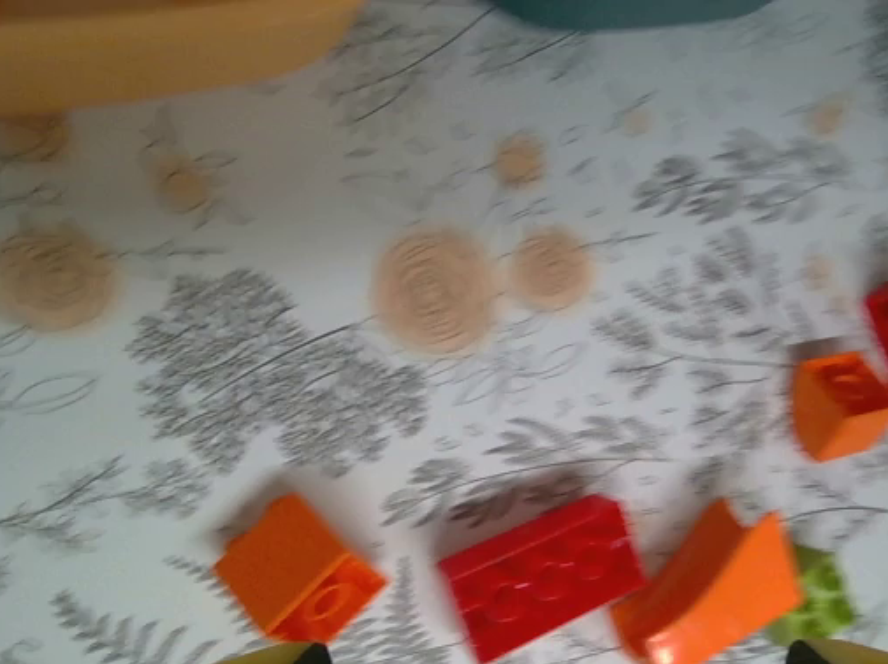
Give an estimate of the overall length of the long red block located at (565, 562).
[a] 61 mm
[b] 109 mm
[a]
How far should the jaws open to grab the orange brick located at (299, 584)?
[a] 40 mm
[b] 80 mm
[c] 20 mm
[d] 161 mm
[a]
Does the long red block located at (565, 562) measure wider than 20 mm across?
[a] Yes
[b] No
[a]
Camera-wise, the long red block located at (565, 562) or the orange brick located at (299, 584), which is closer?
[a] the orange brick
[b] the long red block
[a]
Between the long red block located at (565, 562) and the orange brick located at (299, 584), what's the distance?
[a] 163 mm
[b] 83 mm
[b]
